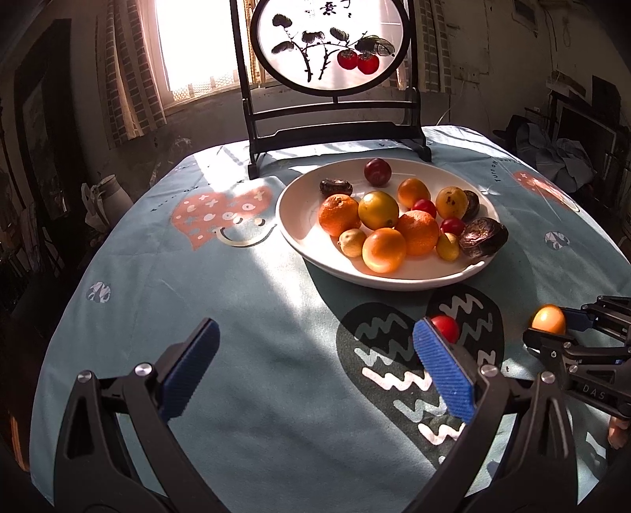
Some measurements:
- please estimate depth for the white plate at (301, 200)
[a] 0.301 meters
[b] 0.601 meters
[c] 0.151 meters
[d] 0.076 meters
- [a]
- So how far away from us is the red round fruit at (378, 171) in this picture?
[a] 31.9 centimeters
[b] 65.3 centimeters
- [a]
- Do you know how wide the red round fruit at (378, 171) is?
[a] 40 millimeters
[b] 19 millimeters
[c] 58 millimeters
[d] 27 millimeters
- [a]
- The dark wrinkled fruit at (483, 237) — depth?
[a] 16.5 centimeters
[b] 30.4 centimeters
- [a]
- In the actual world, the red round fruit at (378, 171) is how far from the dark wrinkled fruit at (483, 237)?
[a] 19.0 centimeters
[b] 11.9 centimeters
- [a]
